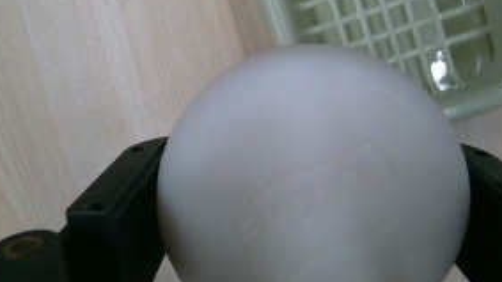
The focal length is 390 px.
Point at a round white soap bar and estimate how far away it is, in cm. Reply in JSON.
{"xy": [313, 192], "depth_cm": 6.6}
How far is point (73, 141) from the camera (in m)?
0.168
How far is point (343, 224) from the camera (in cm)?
6.7
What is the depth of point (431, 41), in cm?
14.5
